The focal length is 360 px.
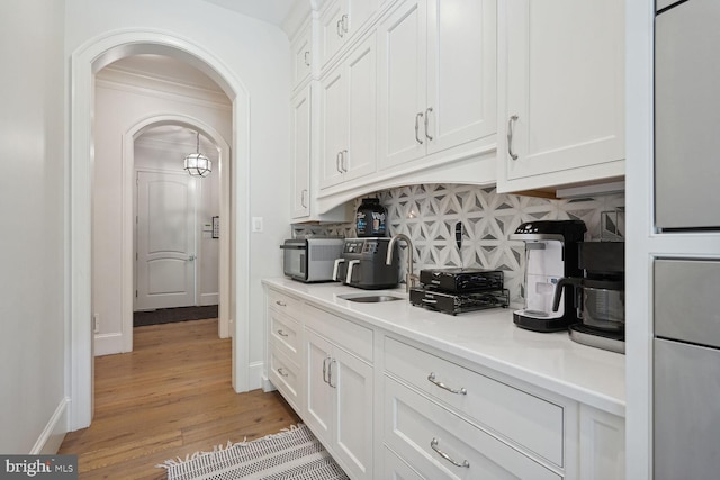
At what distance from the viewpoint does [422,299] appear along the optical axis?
1.49 m

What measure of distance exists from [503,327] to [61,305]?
2400 millimetres

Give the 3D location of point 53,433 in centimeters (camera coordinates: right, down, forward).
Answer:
(-158, 100, 184)

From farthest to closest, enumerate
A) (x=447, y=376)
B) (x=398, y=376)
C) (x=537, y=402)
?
(x=398, y=376) → (x=447, y=376) → (x=537, y=402)

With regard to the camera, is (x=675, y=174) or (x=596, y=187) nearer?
(x=675, y=174)

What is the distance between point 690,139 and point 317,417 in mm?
1789

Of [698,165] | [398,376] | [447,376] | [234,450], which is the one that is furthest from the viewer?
[234,450]

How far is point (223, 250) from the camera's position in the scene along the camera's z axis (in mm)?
4184

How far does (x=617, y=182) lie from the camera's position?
3.44 feet

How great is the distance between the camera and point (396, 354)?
1.23 metres

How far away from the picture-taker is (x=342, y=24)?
216 centimetres

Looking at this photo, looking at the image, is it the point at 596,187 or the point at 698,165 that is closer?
the point at 698,165

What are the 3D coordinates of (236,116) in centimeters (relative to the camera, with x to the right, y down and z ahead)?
(-93, -93, 269)

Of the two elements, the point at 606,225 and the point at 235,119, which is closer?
the point at 606,225

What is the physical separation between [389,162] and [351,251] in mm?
693

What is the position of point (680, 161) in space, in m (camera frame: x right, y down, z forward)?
(0.49, -0.12, 0.55)

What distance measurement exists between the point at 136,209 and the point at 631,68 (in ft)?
22.0

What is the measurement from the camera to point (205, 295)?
6434 millimetres

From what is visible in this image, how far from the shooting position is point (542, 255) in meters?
1.19

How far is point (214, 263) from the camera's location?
21.6 ft

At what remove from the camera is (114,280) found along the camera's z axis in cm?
359

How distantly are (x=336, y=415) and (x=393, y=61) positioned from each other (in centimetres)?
167

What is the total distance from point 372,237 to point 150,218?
5.24 meters
